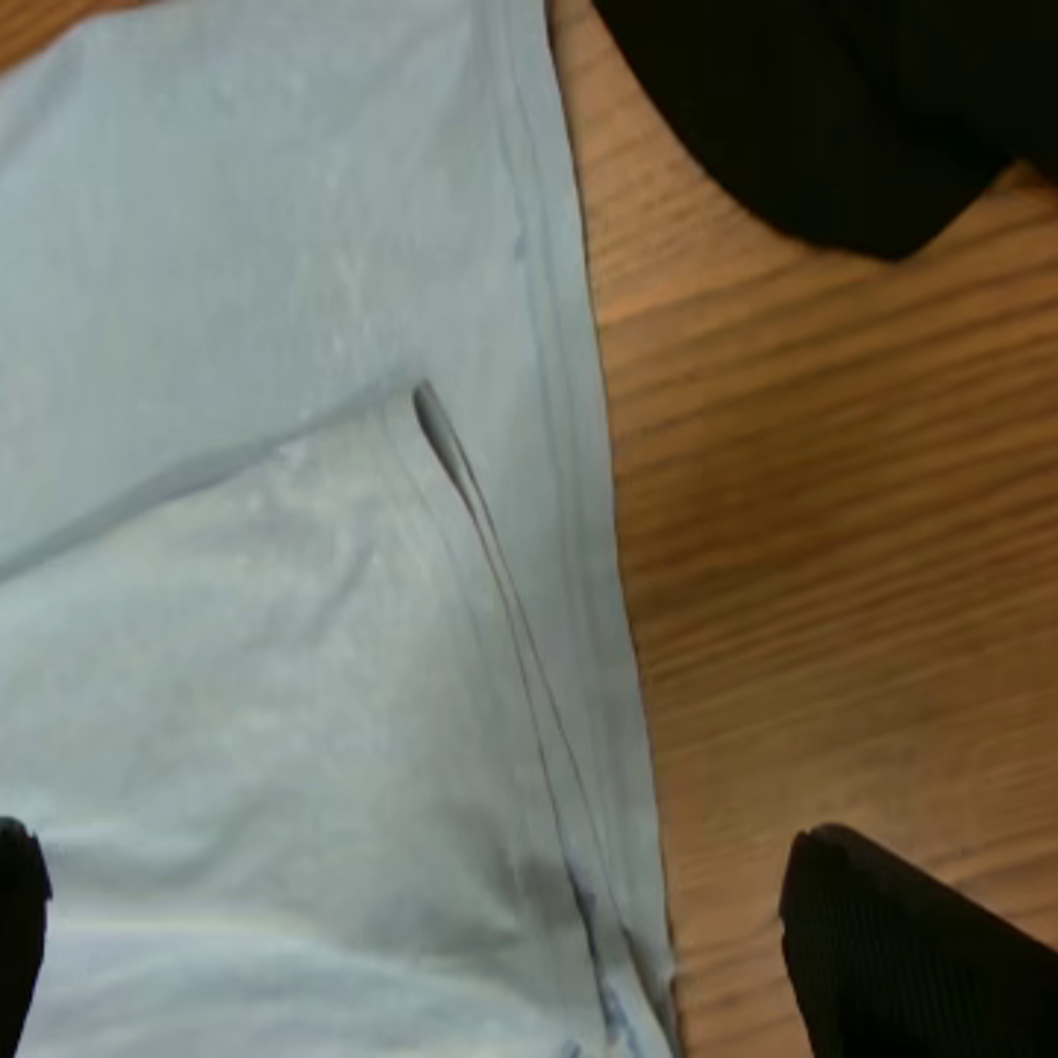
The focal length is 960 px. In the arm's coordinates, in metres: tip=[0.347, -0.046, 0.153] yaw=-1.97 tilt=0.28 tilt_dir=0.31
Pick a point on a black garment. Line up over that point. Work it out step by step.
Black garment: pixel (853, 107)
Where the gripper would land: (528, 528)
Offset right in the picture ≈ 0.068 m
Offset up in the picture ≈ 0.099 m
Picture right, in the arm's axes = (cos(yaw), sin(yaw)) = (cos(-1.97), sin(-1.97)) = (-0.389, -0.921)
Picture up, in the arm's axes = (-sin(yaw), cos(yaw)) = (0.921, -0.389)
Move = offset right × picture right + offset up × picture up = 0.068 × (-0.389, -0.921) + 0.099 × (0.921, -0.389) = (0.065, -0.101) m
Goal = tip + move = (0.347, -0.046) + (0.065, -0.101) = (0.412, -0.147) m
Length of the move = √(0.065² + (-0.101)²) = 0.120 m
Lined up already (within 0.02 m)? 0.120 ≥ 0.02, so no
